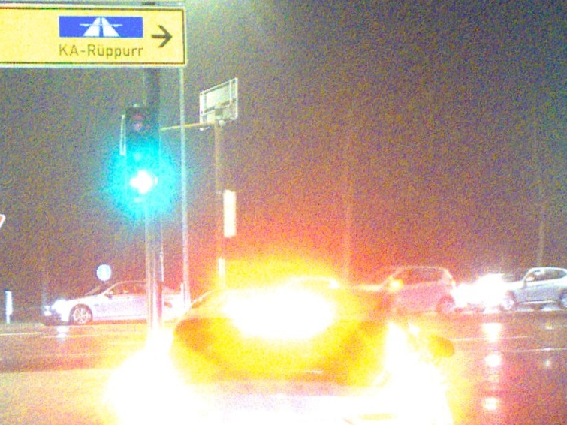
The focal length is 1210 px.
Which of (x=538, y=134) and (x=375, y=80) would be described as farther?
(x=538, y=134)

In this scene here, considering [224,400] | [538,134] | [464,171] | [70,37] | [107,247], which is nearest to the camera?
[224,400]

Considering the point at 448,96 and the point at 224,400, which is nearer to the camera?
the point at 224,400

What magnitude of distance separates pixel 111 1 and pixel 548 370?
8.35m

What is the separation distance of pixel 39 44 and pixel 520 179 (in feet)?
145

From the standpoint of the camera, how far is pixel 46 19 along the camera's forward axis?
50.3 ft

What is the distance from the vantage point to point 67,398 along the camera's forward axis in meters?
13.6

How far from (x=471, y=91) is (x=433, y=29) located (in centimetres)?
394

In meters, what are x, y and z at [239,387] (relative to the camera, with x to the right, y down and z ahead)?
(-0.22, 0.82, 5.93)

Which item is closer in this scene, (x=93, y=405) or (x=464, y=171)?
(x=93, y=405)

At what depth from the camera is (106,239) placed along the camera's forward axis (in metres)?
51.0

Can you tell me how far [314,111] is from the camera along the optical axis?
50324 millimetres

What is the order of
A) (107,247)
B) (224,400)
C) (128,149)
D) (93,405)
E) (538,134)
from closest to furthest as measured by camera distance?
(224,400) → (93,405) → (128,149) → (107,247) → (538,134)

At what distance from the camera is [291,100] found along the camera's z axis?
5269cm

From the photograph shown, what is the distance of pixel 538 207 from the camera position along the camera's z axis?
56332 mm

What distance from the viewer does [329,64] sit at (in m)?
53.3

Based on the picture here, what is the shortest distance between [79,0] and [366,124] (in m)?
39.9

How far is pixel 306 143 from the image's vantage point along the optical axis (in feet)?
169

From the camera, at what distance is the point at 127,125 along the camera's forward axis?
37721 mm

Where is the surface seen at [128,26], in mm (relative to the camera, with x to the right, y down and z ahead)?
(-1972, -2247, 15494)

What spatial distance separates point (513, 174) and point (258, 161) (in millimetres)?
14036

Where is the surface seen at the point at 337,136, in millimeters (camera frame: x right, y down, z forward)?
(2326, -3117, 52444)

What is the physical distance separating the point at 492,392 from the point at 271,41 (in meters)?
5.11
